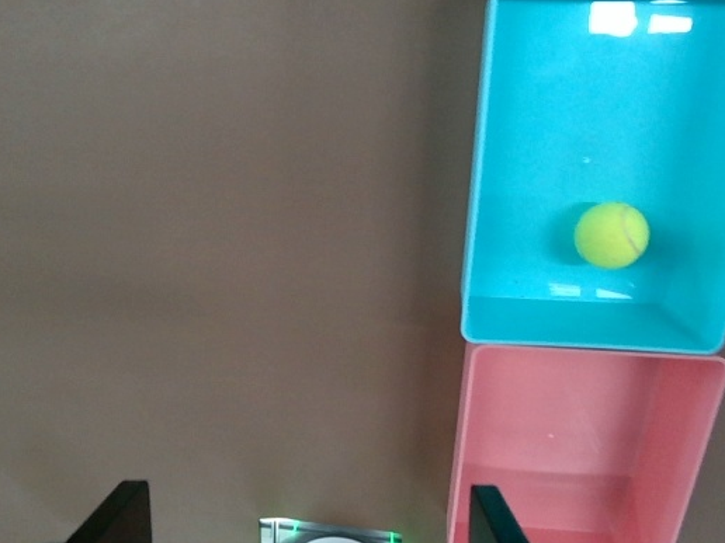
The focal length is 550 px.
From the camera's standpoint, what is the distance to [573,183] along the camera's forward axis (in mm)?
561

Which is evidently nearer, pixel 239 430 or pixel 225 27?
pixel 225 27

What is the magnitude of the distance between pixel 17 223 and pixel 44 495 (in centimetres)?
39.3

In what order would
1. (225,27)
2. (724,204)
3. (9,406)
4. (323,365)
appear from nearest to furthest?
(724,204) → (225,27) → (323,365) → (9,406)

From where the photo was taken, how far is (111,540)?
121mm

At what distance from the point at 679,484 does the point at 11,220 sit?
796mm

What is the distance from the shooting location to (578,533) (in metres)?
0.689

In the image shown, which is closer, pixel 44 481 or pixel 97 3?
pixel 97 3

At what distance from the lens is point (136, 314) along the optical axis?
2.091ft

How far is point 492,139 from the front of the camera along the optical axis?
0.552 metres

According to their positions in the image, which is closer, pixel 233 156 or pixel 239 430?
pixel 233 156

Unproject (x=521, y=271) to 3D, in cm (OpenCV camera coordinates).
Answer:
(17.2, 0.1, 59.2)

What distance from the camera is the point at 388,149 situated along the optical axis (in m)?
0.562

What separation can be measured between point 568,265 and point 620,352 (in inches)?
4.75

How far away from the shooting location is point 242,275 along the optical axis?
614 mm

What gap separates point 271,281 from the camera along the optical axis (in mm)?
613

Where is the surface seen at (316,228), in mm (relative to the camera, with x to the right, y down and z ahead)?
(-49, -46, 592)

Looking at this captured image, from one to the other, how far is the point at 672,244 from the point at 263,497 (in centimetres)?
57.8

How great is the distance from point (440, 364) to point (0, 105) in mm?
556

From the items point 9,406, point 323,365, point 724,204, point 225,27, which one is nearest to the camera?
point 724,204

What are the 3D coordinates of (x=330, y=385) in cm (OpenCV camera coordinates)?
(-3.8, 13.7, 64.8)

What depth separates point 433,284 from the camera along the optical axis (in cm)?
60.2

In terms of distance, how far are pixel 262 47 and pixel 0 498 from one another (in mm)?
714
